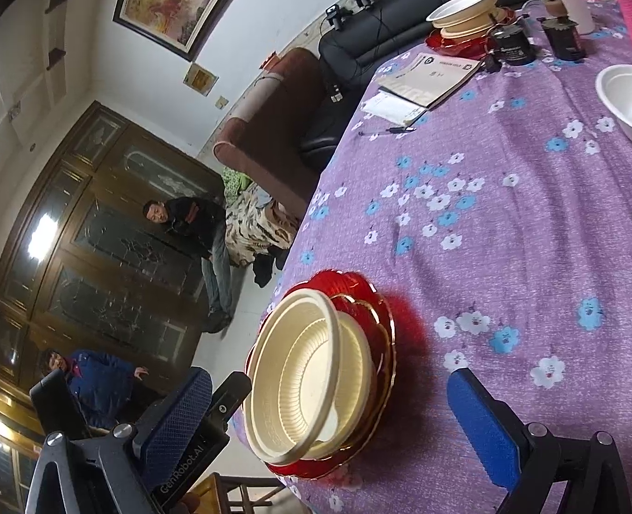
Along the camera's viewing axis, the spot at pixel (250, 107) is 1290 mm out.
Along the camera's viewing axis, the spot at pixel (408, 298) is 244 mm out.
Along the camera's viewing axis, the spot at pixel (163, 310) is 2703 mm out.
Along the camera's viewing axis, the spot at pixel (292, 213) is 1671 mm out.
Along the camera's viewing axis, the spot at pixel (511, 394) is 142 mm out.
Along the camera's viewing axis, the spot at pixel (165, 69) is 1923 mm out.
